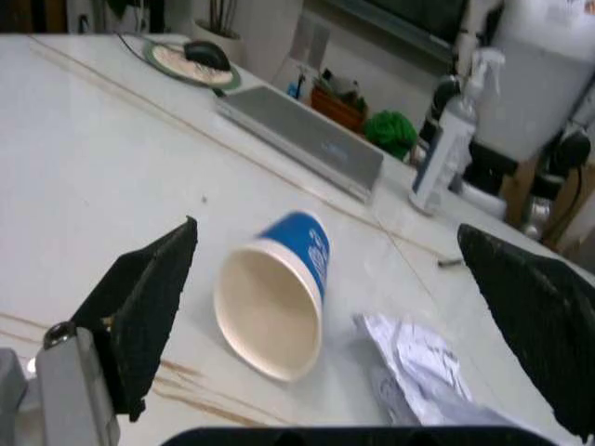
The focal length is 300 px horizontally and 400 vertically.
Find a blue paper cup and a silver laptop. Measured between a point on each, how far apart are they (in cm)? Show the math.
Blue paper cup: pixel (271, 282), depth ≈ 22.9 cm
Silver laptop: pixel (271, 115), depth ≈ 58.1 cm
Gap across the image ≈ 19.2 cm
Depth gap = 58.1 − 22.9 = 35.2 cm
Straight-line distance = √(gap across the image² + depth gap²) = √(19.2² + 35.2²) = 40.1 cm
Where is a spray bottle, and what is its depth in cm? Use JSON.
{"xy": [457, 125], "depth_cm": 48.3}
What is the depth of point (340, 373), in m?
0.27
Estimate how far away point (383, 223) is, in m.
0.48
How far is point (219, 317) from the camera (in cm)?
24.3
